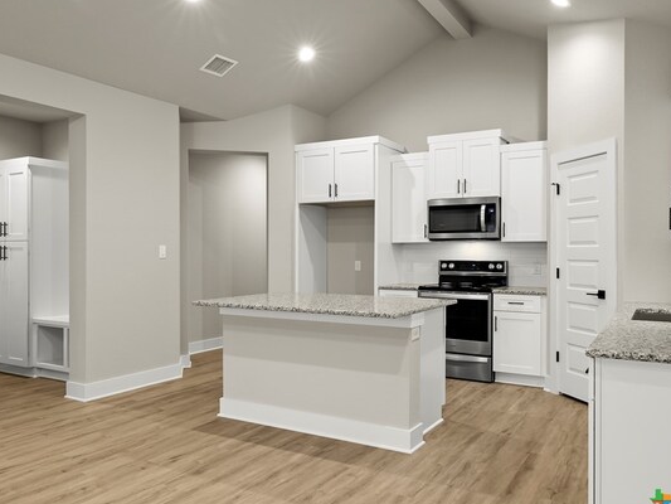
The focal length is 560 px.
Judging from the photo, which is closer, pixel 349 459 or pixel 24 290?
pixel 349 459

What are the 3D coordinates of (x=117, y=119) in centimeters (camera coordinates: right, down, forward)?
(-192, -117, 505)

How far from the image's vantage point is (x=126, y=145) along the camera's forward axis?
5.12 metres

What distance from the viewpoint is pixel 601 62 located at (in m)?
4.48

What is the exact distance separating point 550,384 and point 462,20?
360cm

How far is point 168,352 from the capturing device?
18.0 ft

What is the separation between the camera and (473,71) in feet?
19.7

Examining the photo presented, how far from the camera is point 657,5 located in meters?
4.00

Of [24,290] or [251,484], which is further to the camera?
[24,290]

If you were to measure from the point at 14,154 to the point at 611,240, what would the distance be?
6.14 meters

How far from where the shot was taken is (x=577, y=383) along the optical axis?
4568 mm

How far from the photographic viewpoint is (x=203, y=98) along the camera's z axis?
5594 millimetres

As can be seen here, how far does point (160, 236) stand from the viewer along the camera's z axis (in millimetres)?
5410

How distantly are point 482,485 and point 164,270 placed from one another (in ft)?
12.0

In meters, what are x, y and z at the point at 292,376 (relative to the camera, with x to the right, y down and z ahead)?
(-0.30, 0.86, 3.92)

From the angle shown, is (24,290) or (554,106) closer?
(554,106)

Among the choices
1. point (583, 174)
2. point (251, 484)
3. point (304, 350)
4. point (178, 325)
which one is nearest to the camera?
point (251, 484)

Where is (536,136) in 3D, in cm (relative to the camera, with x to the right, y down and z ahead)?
(203, -116, 562)

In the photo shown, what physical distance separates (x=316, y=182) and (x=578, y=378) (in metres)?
3.26

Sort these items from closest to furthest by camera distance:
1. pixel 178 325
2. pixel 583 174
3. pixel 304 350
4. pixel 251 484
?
1. pixel 251 484
2. pixel 304 350
3. pixel 583 174
4. pixel 178 325

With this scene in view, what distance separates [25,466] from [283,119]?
13.7 feet

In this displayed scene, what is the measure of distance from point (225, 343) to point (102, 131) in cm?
219

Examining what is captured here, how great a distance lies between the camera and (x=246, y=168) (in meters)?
7.63
